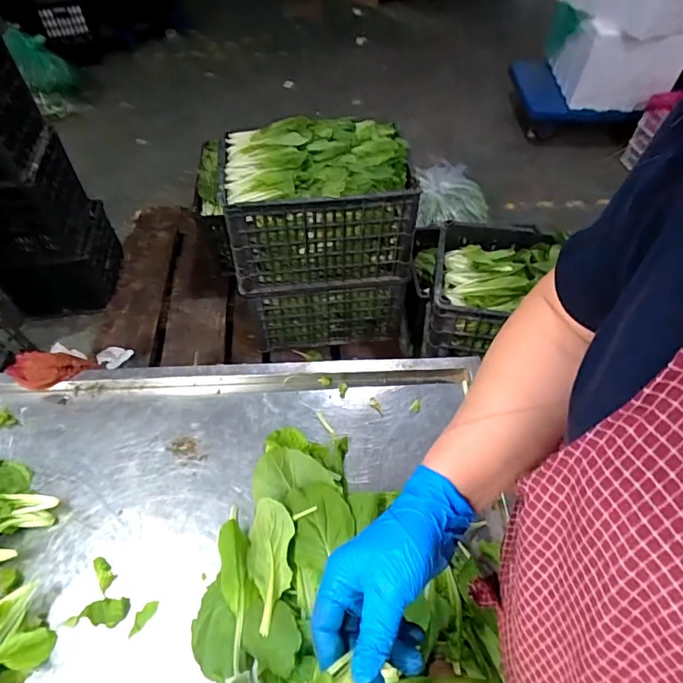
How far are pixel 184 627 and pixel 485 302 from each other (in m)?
0.890

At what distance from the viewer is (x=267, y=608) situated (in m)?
0.449

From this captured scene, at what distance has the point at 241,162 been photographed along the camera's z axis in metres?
1.170

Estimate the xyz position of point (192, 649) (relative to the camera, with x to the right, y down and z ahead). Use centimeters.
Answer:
(-14.6, 30.0, 45.6)

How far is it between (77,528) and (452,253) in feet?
3.266

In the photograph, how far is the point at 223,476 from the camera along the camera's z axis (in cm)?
55.9

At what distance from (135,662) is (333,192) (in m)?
0.908

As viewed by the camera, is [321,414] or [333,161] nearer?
[321,414]

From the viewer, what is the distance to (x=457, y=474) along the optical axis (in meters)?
0.355

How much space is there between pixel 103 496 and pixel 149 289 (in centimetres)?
123.8

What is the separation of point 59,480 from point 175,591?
0.203 meters

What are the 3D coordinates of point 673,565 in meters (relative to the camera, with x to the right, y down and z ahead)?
(0.144, 0.097, 0.202)

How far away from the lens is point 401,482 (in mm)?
558

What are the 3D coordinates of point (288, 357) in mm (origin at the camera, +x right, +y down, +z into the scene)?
(-167, 51, 1479)

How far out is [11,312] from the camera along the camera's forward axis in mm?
1412

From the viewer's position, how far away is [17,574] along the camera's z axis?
50.0 centimetres

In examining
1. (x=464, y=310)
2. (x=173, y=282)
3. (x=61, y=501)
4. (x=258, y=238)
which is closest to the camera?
(x=61, y=501)

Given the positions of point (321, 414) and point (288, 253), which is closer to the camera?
point (321, 414)

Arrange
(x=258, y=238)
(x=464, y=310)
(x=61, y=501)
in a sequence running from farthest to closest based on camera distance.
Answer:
(x=258, y=238)
(x=464, y=310)
(x=61, y=501)

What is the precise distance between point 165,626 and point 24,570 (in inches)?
6.89

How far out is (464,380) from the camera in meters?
0.631

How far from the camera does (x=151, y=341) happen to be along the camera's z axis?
4.947 feet

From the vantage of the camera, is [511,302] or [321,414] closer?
[321,414]
